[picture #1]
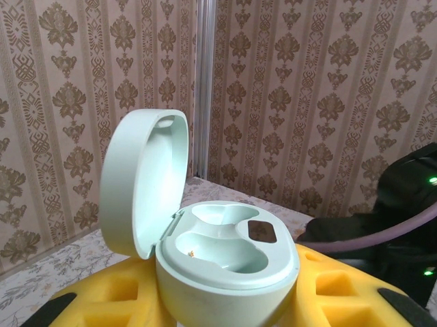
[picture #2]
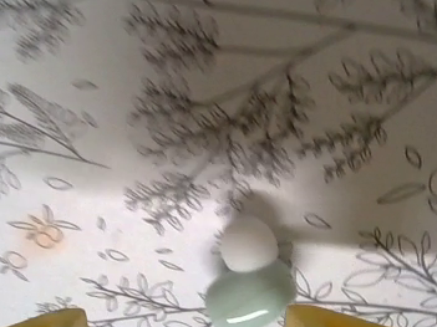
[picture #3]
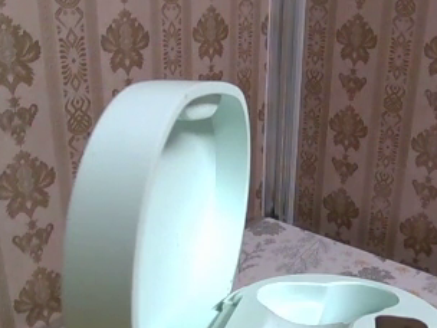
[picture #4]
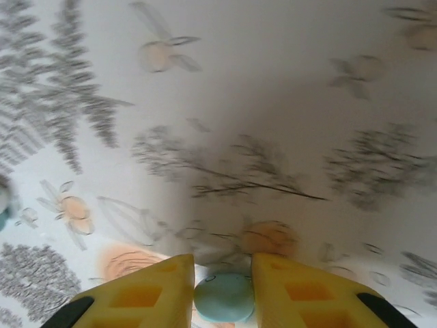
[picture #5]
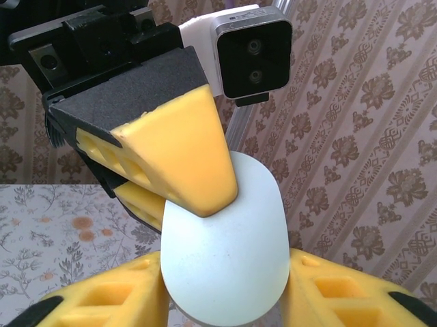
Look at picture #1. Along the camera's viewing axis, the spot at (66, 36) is 498 mm out.
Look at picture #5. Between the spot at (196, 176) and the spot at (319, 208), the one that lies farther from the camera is the spot at (319, 208).
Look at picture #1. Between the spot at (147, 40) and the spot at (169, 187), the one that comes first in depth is the spot at (169, 187).
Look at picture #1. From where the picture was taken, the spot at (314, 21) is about 650 mm away.
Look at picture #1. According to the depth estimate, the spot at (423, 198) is 206 mm from the camera.
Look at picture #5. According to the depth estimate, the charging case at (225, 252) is 77 mm from the camera.
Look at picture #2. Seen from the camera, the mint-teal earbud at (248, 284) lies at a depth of 109 mm.
